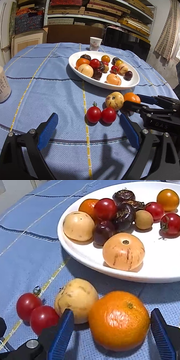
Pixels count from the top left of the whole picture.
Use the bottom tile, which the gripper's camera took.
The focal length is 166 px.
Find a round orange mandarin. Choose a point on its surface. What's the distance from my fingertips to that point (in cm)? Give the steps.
Where the fingertips would meet: at (114, 316), depth ≈ 12.9 cm
Round orange mandarin: at (119, 320), depth ≈ 10.9 cm
Forward = object depth - fingertip depth = 10.9 - 12.9 = -2.0 cm
Right of the fingertips ≈ 0.3 cm
Down from the fingertips ≈ -0.3 cm
Distance = √(forward² + right² + down²) = √((-2.0)² + 0.3² + (-0.3)²) = 2.0 cm
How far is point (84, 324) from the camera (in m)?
0.152
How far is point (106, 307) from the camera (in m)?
0.116
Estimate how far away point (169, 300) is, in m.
0.156
